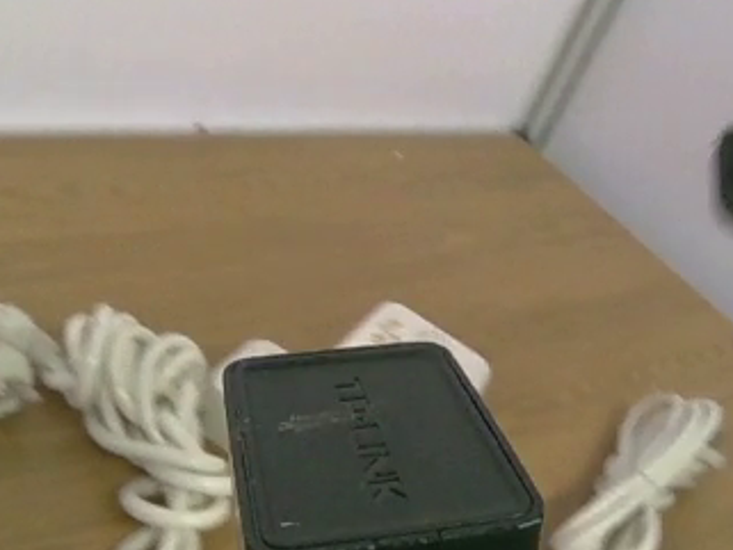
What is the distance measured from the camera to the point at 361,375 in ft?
0.310

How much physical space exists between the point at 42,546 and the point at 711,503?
372mm

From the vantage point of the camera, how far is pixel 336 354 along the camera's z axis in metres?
0.098

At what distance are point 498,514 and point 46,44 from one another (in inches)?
22.03

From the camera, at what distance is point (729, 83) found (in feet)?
2.511

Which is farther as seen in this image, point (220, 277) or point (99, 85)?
point (99, 85)

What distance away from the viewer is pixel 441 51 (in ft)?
2.550

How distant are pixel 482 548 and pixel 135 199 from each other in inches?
19.93

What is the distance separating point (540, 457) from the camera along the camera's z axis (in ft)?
1.610

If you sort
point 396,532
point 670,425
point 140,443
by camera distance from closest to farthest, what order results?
point 396,532, point 140,443, point 670,425

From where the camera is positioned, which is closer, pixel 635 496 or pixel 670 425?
pixel 635 496

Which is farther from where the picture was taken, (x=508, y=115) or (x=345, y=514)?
(x=508, y=115)

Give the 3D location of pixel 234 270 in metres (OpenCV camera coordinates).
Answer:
(-0.078, -0.002, 0.531)

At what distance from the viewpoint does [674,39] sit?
0.802 meters

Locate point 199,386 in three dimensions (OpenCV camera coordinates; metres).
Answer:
(-0.074, 0.050, 0.400)

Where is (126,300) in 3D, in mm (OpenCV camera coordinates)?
(-126, 14, 476)

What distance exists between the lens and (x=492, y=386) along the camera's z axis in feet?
1.733

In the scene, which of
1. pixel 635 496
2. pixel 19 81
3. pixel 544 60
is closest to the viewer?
pixel 635 496

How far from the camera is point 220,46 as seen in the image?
2.111ft

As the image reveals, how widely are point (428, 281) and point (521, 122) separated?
1.210 ft

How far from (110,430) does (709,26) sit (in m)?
0.628

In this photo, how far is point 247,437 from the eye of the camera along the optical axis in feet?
0.279

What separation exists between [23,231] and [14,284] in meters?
0.047
